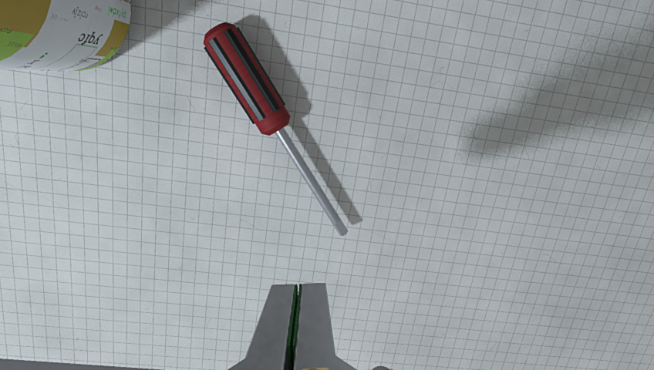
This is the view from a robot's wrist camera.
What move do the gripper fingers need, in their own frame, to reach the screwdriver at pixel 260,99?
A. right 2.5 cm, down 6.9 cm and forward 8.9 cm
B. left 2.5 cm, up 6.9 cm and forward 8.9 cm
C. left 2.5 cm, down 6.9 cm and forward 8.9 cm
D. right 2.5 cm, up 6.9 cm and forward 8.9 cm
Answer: B
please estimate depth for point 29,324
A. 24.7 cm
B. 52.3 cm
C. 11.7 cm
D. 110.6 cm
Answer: A
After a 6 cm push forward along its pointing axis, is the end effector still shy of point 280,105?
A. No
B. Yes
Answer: B
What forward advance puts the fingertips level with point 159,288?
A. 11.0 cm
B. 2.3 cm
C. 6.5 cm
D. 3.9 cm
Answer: A
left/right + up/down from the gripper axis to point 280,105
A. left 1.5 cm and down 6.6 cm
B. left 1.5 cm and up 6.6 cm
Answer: B
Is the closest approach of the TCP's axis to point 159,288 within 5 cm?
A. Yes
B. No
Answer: B
